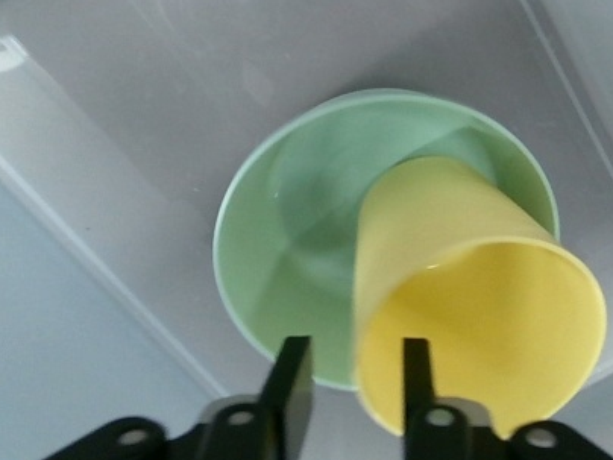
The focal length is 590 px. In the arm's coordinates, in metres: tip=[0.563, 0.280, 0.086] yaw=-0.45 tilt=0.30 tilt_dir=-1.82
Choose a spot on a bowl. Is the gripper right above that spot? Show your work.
Bowl: pixel (298, 219)
Going straight down, the gripper lands at: (356, 371)
Error right in the image: about -0.022 m
Error up in the image: about 0.007 m
Image right, in the arm's axes = (cos(yaw), sin(yaw)) = (cos(-0.45), sin(-0.45)) = (0.900, -0.435)
Image up, in the arm's axes = (-sin(yaw), cos(yaw)) = (0.435, 0.900)
Move = error right * image right + error up * image up = -0.022 * (0.900, -0.435) + 0.007 * (0.435, 0.900) = (-0.017, 0.016) m
Target = tip + move = (0.563, 0.280) + (-0.017, 0.016) = (0.546, 0.296) m
Length of the move = sqrt((-0.017)^2 + 0.016^2) = 0.023 m
Lined up (within 0.02 m)? 0.023 >= 0.02, so no
